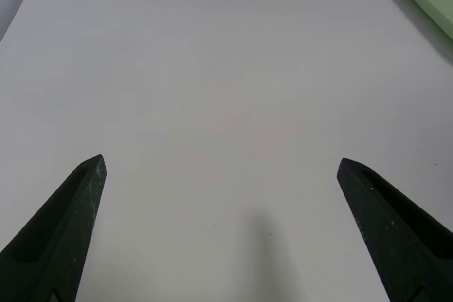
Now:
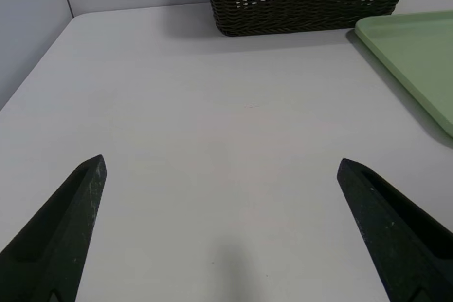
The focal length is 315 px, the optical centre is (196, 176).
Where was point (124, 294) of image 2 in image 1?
[125, 266]
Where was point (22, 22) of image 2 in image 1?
out of view
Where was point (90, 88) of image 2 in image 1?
[69, 46]
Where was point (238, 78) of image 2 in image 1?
[229, 16]
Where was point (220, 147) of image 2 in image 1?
[214, 98]
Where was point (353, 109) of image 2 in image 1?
[359, 40]
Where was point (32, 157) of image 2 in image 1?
[17, 130]
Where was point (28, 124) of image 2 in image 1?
[9, 94]
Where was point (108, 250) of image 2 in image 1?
[104, 221]
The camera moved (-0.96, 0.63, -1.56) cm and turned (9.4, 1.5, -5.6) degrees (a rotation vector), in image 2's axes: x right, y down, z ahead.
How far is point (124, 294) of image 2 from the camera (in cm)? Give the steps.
Match in image 1: (125, 266)
Lens distortion: small
Corrected for the turn = (125, 266) rotated by (-9.4, -1.5, 5.6) degrees = (100, 317)
Parallax in x = 100 − 124 = -24 px
Pixels from centre = 100 − 196 = -96 px
Depth = (focal length × move right − pixels from centre × move ahead) / parallax = (315 × (-0.96) − (-96) × (-1.56)) / (-24) = (-302.4 − 149.76) / (-24) = -452.16 / (-24) = 18.8 cm
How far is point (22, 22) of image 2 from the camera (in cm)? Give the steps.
Match in image 1: out of view, so can't triangulate
Depth ≈ 42.2 cm
